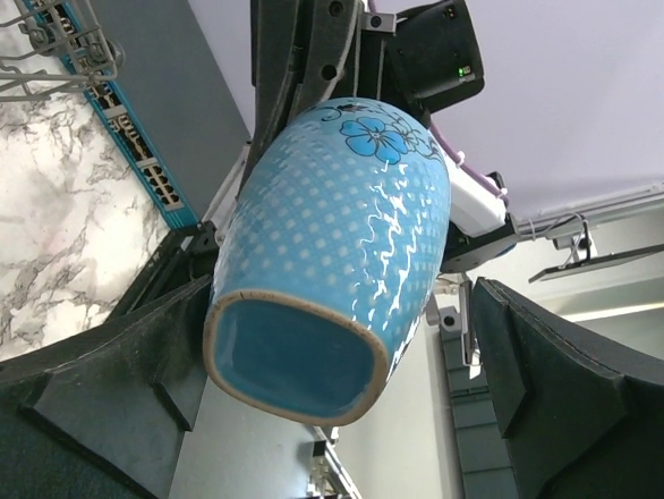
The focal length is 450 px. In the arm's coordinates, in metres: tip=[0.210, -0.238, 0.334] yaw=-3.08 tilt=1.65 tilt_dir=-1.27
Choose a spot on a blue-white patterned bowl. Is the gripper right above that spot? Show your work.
Blue-white patterned bowl: pixel (331, 255)
Where the gripper would land: (346, 288)
Gap right in the picture ≈ -0.030 m
Gap up in the picture ≈ -0.022 m (measured parallel to the ground, though from here the point appears above the landing spot)
Picture right, in the arm's axes = (cos(yaw), sin(yaw)) = (cos(-3.08), sin(-3.08)) = (-0.998, -0.062)
Picture up, in the arm's axes = (-sin(yaw), cos(yaw)) = (0.062, -0.998)
Move = gap right · picture right + gap up · picture up = -0.030 · (-0.998, -0.062) + (-0.022) · (0.062, -0.998) = (0.029, 0.024) m
New position = tip + move = (0.210, -0.238) + (0.029, 0.024) = (0.239, -0.214) m
Length of the move = √(0.029² + 0.024²) = 0.038 m
Lined up (within 0.02 m)? 0.038 ≥ 0.02, so no
